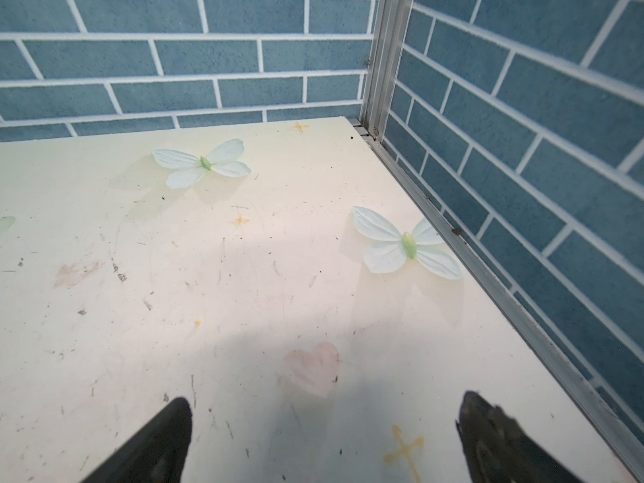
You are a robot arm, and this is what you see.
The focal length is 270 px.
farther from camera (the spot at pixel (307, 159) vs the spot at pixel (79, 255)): the spot at pixel (307, 159)
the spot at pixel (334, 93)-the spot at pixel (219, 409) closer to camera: the spot at pixel (219, 409)
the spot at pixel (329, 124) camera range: 41.7 centimeters
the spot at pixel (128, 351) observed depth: 17.3 centimeters
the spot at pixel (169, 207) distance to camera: 26.8 centimeters
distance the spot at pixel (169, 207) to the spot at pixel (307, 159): 16.8 centimeters
